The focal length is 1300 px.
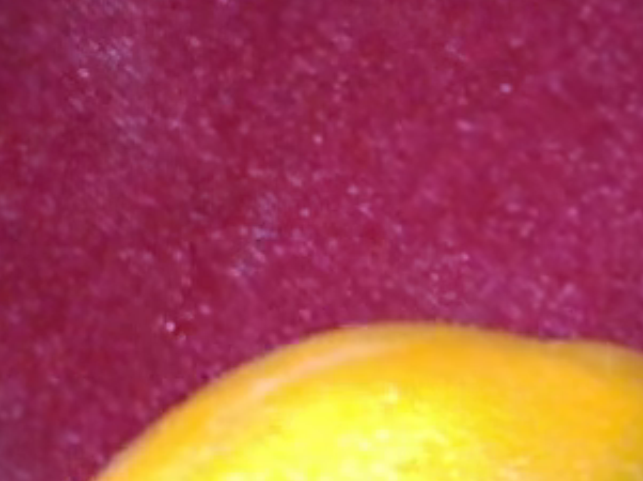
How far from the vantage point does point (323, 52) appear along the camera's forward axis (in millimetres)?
129

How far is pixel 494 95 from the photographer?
0.13 metres

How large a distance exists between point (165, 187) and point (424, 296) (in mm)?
28

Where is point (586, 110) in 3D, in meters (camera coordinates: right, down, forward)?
(0.026, -0.013, 0.129)

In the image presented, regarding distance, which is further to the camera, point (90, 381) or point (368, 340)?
point (90, 381)

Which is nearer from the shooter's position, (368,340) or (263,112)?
(368,340)

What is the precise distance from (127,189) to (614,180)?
4.9 cm

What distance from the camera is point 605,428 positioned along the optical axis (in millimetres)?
85

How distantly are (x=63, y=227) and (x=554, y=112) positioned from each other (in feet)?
0.17

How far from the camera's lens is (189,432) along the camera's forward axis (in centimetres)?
9.1

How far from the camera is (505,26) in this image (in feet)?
0.42

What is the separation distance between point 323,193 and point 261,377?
42 millimetres

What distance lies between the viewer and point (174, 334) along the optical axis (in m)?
0.14

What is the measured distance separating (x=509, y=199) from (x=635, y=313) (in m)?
0.02

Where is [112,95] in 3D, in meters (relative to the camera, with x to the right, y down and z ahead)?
(-0.020, -0.014, 0.131)

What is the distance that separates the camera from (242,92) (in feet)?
0.43

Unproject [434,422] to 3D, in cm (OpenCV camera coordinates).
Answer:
(0.7, 1.2, 8.5)

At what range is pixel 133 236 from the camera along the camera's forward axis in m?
0.13

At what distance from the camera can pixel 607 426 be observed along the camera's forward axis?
0.09 meters
